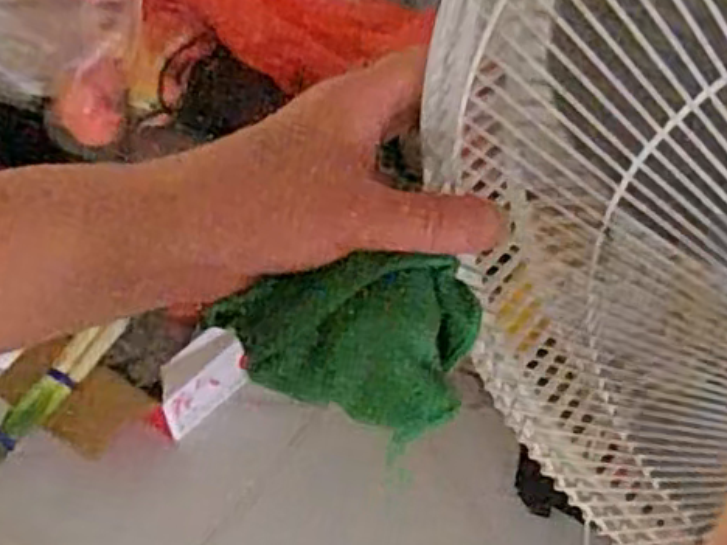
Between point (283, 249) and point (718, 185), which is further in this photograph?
point (283, 249)

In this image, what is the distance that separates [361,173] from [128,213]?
0.262 feet

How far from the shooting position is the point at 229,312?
14.48 inches

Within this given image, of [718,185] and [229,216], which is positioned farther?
[229,216]

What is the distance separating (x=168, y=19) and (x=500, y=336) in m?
1.18

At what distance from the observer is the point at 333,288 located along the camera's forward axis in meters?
0.36

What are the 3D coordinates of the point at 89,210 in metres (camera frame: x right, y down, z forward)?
(-0.091, -0.020, 0.352)

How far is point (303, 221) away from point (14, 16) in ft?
4.49

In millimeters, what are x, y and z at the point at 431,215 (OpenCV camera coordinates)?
(24, -20, 354)

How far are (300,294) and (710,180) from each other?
0.15 metres

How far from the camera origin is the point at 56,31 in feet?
5.14

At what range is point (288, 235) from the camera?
0.35m

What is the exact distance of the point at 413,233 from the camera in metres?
0.35

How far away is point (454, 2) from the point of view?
0.34 meters

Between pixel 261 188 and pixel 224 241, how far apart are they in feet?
0.07

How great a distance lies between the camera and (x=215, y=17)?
150.5 cm

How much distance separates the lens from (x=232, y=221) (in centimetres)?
35.0

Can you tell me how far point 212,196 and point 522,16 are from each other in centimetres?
13.8

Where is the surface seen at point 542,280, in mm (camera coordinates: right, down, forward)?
(86, 4, 470)

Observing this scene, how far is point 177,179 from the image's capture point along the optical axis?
0.35m
